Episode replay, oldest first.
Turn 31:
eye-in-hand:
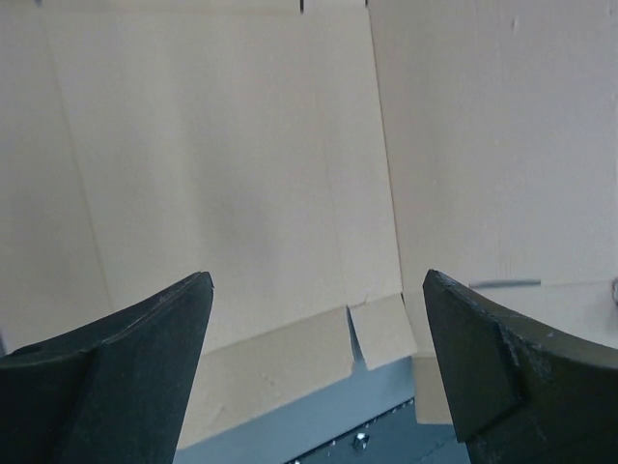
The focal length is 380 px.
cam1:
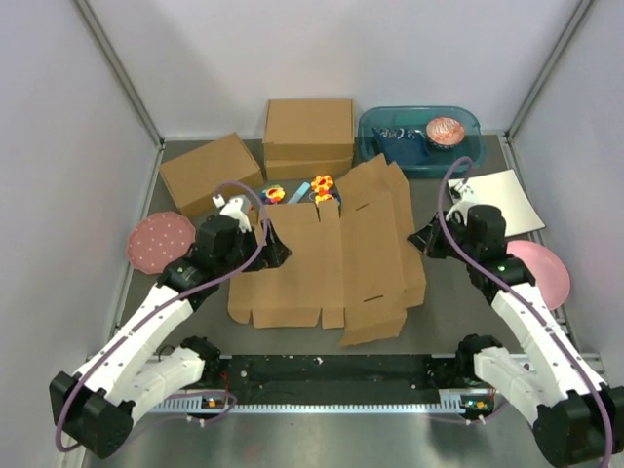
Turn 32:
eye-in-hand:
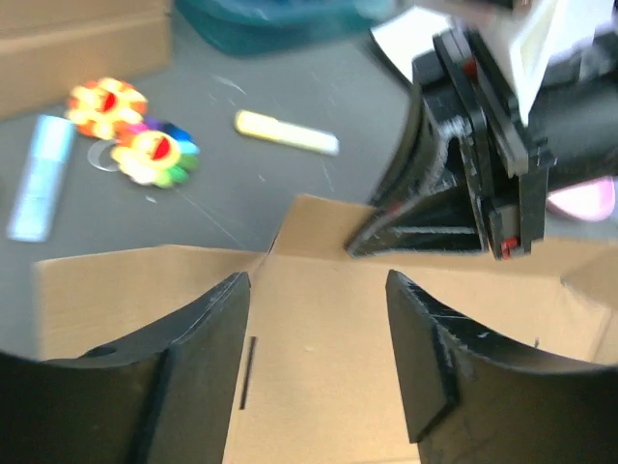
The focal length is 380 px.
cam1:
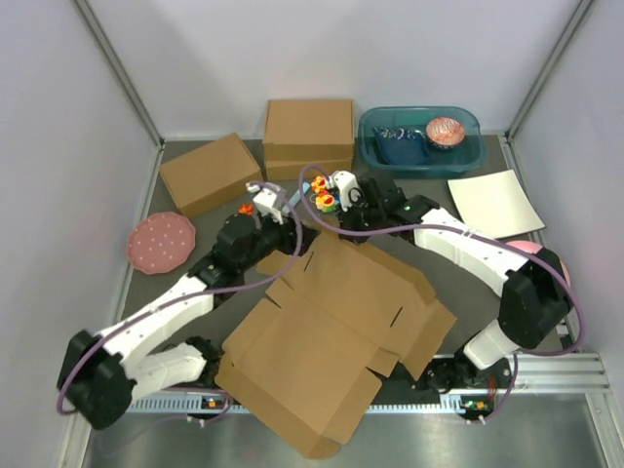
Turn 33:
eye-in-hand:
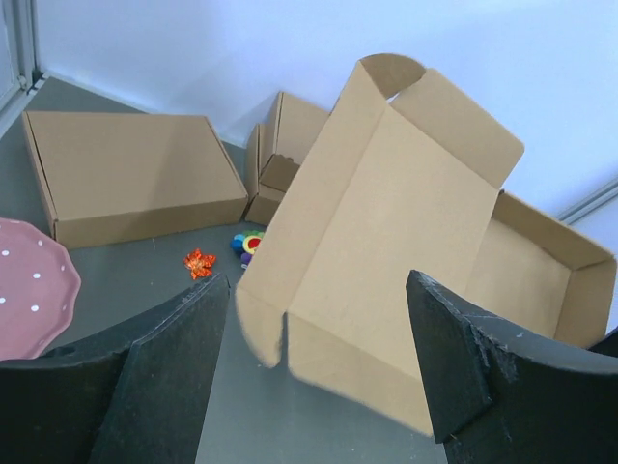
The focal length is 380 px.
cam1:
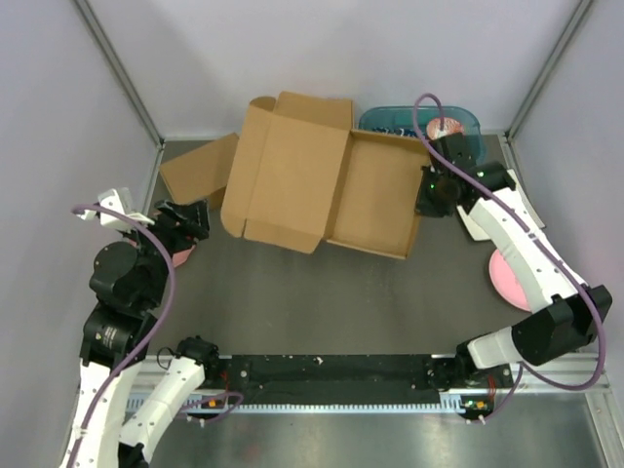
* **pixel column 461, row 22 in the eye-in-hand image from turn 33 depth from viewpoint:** 60.0 cm
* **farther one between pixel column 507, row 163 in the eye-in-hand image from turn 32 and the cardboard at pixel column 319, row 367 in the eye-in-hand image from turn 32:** the cardboard at pixel column 319, row 367 in the eye-in-hand image from turn 32
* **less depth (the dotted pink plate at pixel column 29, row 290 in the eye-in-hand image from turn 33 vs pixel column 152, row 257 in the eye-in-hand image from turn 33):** the dotted pink plate at pixel column 29, row 290 in the eye-in-hand image from turn 33
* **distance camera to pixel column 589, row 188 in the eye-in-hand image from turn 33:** 89.9 cm
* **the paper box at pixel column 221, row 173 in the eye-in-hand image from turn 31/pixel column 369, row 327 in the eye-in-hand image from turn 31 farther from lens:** pixel column 369, row 327 in the eye-in-hand image from turn 31
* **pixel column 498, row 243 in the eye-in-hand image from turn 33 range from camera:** 50.8 cm
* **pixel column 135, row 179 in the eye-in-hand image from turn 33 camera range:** 51.4 cm
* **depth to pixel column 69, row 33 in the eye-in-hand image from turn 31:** 24.0 cm
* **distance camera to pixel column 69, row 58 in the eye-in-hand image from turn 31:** 24.0 cm
